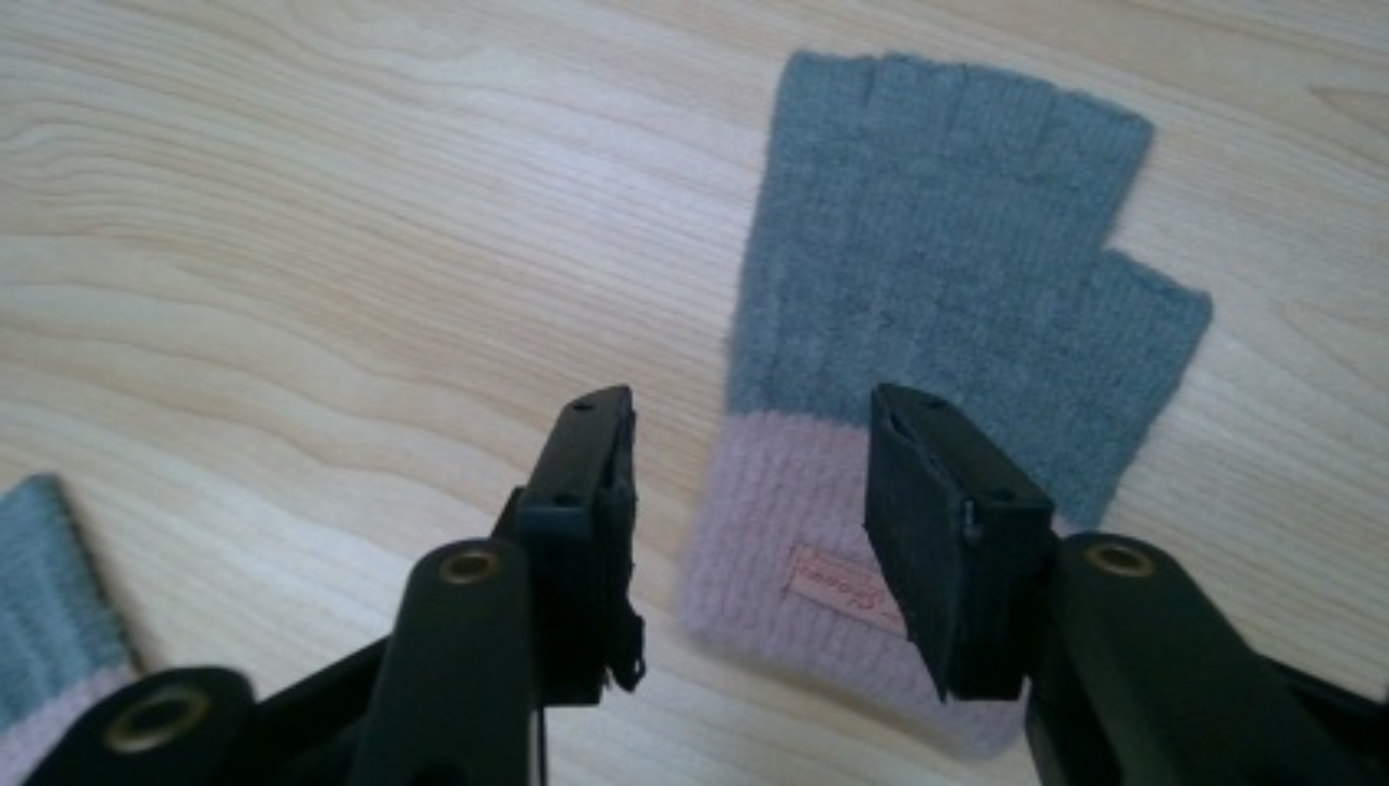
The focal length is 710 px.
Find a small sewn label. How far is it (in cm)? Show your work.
Pixel: (827, 581)
Edges: (840, 612), (860, 563)
Size in pixels = √((860 - 840)² + (612 - 563)²) = 53 px
Real size ≈ 1.1 cm
Depth = focal length · real size / size in pixels = 710 · 1.1 / 53 = 14.7 cm
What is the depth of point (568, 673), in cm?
7.6
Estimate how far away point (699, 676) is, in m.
0.169
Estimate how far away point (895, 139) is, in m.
0.180
